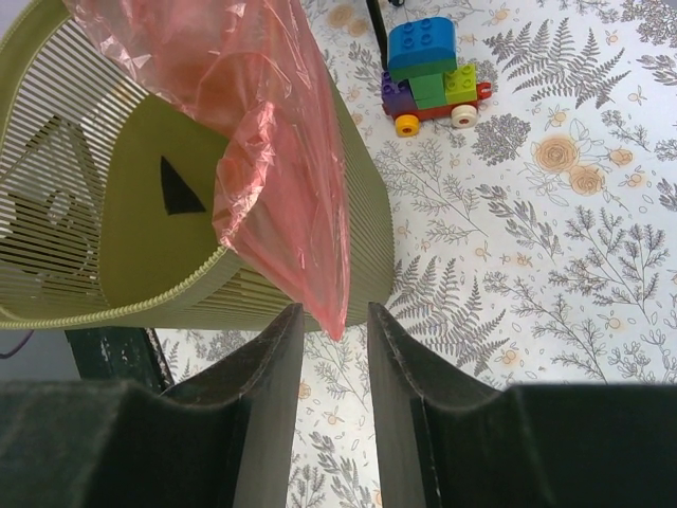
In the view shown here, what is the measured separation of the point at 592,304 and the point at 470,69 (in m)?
0.263

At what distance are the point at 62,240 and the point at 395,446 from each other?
1.103ft

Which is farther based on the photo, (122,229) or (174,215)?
(174,215)

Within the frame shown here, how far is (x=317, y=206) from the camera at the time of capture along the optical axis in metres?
0.203

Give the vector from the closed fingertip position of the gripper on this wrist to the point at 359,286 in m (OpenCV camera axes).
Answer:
(0.018, 0.004, 0.199)

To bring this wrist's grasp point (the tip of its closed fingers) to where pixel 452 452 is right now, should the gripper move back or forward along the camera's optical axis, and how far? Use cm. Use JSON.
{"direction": "back", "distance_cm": 9.8}

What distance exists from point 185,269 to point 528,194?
0.365 meters

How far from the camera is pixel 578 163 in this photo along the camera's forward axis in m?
0.416

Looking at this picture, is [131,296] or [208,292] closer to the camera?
[208,292]

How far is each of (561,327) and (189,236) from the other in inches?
15.19

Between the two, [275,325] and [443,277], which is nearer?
[275,325]

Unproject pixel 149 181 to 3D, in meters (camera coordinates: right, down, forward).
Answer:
(-0.190, -0.077, 0.415)

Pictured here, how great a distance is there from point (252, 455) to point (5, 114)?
34.7 cm

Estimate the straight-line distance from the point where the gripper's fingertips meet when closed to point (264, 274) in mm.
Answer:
53

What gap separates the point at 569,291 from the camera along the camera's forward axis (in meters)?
0.391

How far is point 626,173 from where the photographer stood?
397 millimetres

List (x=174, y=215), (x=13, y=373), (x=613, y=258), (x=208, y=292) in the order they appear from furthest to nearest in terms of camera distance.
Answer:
(x=13, y=373) > (x=174, y=215) > (x=613, y=258) > (x=208, y=292)

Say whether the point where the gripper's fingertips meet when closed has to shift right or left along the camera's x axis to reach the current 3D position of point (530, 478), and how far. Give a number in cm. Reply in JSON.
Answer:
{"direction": "right", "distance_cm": 1.6}

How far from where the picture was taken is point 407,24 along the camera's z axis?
380 mm

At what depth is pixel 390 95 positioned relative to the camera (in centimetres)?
44.1

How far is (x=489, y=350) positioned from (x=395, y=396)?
356 millimetres

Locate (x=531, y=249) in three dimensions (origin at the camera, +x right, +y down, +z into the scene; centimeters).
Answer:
(19.2, -0.9, 41.3)

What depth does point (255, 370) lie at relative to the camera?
87 mm

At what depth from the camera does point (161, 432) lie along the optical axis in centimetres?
4.1

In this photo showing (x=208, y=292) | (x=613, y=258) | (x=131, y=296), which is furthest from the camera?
(x=613, y=258)

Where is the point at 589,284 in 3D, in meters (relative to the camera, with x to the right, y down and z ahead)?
(0.235, 0.024, 0.386)

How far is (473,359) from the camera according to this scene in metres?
0.408
